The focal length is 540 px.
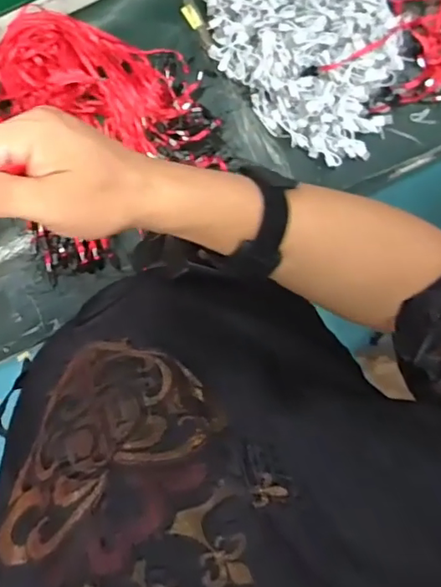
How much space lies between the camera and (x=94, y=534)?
0.979 feet

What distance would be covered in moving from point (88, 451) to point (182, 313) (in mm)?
124

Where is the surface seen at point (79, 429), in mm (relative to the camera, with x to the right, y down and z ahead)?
(-90, 78, 357)

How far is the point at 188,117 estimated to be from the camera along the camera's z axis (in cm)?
71.4

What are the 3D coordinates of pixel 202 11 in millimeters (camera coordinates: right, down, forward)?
(-23, -397, 685)

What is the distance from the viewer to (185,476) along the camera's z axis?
0.30m

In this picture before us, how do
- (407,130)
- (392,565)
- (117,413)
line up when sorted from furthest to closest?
(407,130), (117,413), (392,565)

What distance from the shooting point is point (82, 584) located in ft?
0.93

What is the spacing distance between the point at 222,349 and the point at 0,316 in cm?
47.4

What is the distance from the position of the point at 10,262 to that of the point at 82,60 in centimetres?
30.0

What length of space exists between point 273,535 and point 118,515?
80mm

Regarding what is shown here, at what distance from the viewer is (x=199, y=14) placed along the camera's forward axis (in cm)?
68.7

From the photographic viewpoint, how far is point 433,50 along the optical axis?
717mm

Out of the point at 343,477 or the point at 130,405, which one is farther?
the point at 130,405

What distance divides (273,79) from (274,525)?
57.3 cm

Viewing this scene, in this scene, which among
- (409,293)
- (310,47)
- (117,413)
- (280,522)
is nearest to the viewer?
(280,522)

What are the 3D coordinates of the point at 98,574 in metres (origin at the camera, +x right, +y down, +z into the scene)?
(-0.059, 0.121, 0.282)

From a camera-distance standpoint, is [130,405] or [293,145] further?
[293,145]

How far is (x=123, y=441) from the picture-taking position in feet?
1.07

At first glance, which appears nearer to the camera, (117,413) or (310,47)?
(117,413)

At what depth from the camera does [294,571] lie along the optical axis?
250 millimetres

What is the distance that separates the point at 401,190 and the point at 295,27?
108.8 centimetres

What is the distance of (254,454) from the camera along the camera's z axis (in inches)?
11.87
